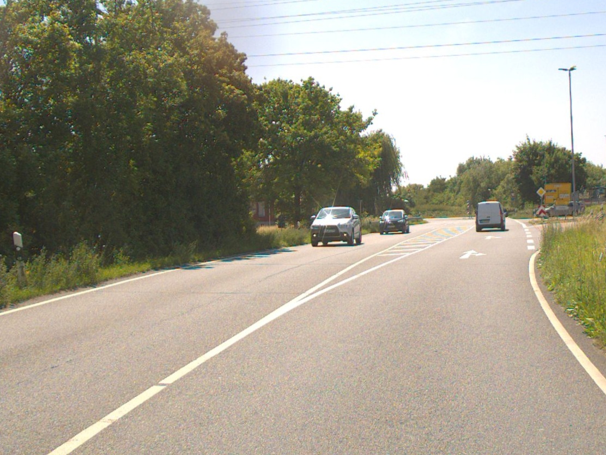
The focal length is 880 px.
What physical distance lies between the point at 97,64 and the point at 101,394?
17178mm

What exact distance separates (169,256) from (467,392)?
16418 millimetres

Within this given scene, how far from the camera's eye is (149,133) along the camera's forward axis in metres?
26.1

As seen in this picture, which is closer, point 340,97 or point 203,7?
point 203,7

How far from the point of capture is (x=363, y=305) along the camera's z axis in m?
13.2

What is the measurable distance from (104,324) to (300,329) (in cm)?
258

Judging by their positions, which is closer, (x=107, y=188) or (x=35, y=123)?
(x=35, y=123)

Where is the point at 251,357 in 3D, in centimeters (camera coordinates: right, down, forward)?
(-51, 124, 894)

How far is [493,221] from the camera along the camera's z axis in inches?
2085

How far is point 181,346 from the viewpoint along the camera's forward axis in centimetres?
961

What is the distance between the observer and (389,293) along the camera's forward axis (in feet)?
49.1

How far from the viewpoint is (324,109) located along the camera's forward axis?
7034 centimetres

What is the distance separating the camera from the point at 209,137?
33166 millimetres

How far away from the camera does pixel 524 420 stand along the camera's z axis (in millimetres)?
6257

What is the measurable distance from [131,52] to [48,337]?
60.3 ft

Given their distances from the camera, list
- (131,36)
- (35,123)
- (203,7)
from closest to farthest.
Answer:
(35,123)
(131,36)
(203,7)

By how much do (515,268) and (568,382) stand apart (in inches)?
518

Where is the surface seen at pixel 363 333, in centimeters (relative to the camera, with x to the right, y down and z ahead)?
(72, 120, 1055)

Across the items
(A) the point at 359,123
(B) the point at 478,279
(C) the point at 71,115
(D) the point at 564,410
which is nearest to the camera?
(D) the point at 564,410

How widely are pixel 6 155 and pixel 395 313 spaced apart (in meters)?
10.1

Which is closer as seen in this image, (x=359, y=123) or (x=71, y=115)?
(x=71, y=115)

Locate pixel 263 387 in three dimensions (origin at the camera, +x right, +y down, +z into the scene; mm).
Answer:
(-324, 1276, 7463)

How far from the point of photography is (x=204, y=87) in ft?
95.9
